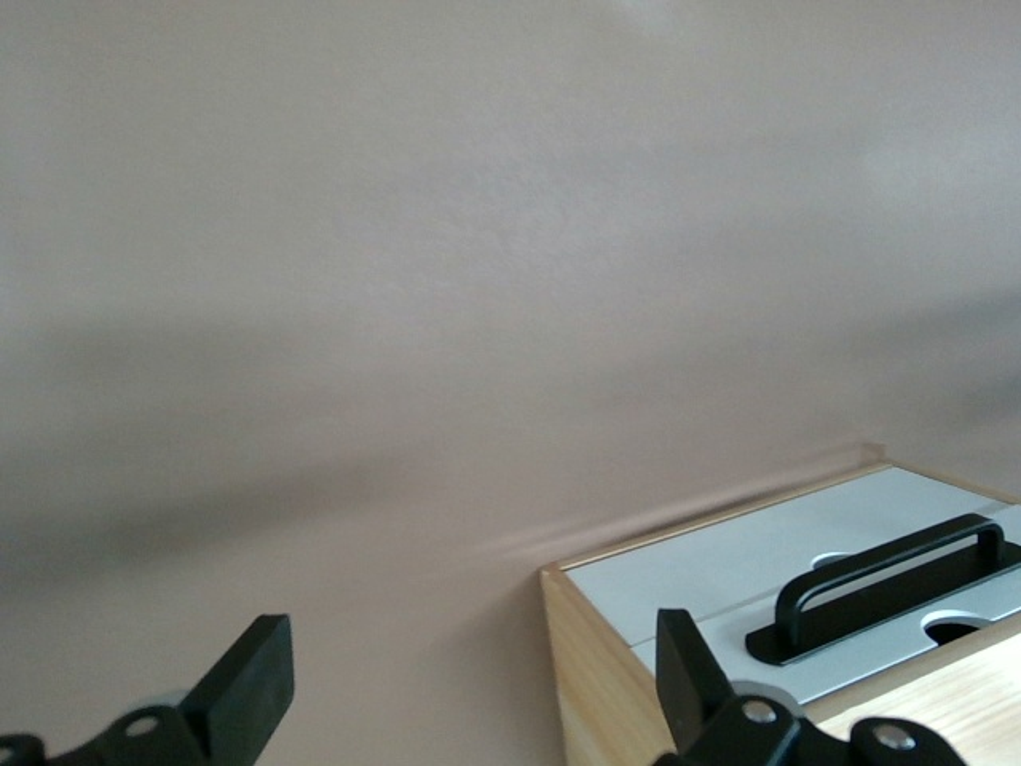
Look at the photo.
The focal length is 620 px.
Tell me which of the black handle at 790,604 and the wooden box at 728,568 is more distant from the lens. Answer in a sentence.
The more distant is the wooden box.

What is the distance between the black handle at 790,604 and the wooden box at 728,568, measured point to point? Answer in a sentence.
They're about 88mm apart.

